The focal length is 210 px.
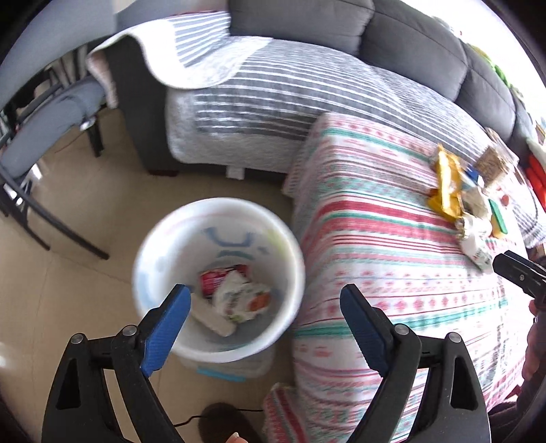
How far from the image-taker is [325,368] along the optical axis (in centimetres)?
17.3

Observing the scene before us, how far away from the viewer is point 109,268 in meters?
0.501

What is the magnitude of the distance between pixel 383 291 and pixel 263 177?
18.76 inches

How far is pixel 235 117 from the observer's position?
430mm

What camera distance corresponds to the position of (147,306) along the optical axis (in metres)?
0.196

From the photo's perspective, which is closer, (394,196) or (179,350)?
(179,350)

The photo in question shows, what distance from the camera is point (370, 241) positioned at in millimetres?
229

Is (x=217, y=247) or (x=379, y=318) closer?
(x=379, y=318)

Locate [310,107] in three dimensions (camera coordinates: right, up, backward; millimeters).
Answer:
(94, 263, -390)

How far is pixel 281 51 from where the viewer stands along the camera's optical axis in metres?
0.438

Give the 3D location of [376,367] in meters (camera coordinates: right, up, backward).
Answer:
(0.043, -0.054, -0.061)

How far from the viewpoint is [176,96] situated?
0.381 m

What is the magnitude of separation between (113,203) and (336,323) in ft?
2.583

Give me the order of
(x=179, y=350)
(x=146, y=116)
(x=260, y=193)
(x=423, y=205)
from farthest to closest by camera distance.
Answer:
1. (x=260, y=193)
2. (x=146, y=116)
3. (x=423, y=205)
4. (x=179, y=350)

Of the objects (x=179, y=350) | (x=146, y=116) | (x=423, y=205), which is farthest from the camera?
(x=146, y=116)

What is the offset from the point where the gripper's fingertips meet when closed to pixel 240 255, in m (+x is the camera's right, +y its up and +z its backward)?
(-0.048, -0.011, -0.241)

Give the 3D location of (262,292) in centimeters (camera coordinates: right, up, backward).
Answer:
(-0.7, -10.6, -34.1)

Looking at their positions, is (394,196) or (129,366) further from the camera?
(394,196)

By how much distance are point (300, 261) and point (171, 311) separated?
16.0 centimetres

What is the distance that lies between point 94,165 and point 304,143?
0.947 metres

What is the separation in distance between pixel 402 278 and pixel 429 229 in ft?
0.364

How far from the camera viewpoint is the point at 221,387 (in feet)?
1.265

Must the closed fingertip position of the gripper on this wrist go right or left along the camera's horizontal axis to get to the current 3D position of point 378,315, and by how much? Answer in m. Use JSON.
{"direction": "right", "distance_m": 0.050}

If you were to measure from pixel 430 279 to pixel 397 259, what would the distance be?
64 millimetres

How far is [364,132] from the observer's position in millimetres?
338

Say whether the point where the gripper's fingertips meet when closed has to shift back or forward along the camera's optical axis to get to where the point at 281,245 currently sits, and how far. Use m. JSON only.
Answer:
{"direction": "forward", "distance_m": 0.109}

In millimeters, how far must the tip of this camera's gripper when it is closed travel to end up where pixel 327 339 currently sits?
116
